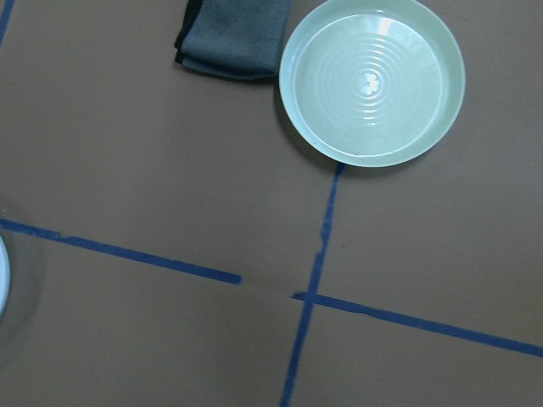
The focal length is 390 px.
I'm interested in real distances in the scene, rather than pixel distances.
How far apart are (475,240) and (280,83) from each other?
25.3 cm

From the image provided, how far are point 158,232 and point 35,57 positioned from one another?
9.47 inches

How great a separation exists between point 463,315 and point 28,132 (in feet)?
1.610

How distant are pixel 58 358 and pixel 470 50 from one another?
533 mm

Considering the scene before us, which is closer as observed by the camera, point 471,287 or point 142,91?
point 471,287

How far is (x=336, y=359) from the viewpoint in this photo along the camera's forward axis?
1.265 ft

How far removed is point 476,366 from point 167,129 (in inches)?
15.50

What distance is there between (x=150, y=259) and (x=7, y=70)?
10.44 inches

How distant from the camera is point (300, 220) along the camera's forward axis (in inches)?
15.84

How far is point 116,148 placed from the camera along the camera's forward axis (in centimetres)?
41.7

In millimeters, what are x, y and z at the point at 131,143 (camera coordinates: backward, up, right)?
(-417, 62, -149)

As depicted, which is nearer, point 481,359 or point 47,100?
point 481,359

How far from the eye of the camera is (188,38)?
40.3cm

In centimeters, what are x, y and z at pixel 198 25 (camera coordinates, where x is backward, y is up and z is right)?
(-40.8, 18.5, -7.7)

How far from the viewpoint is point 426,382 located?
1.254ft

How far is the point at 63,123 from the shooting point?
0.422m

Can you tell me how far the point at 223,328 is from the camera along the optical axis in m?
0.394

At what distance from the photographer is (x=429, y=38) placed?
0.412 metres

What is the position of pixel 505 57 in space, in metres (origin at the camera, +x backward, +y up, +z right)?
(-0.414, 0.154, 0.247)

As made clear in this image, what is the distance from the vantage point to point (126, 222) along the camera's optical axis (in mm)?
408
